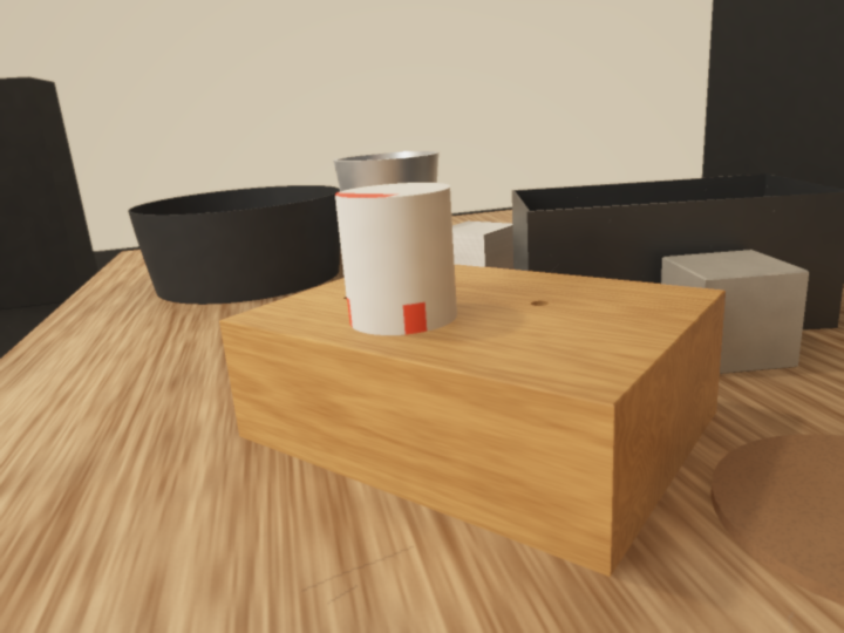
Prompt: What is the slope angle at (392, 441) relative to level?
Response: Roughly 90 degrees.

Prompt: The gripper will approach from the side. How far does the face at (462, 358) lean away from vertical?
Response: Roughly 90 degrees.

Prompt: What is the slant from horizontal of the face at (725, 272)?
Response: Roughly 2 degrees.

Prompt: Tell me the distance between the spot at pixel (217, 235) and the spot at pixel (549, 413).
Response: Roughly 35.1 cm.

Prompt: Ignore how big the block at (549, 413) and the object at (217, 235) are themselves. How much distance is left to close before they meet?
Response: Roughly 16.2 cm.

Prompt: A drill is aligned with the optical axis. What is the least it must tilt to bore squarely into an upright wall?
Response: Roughly 18 degrees.

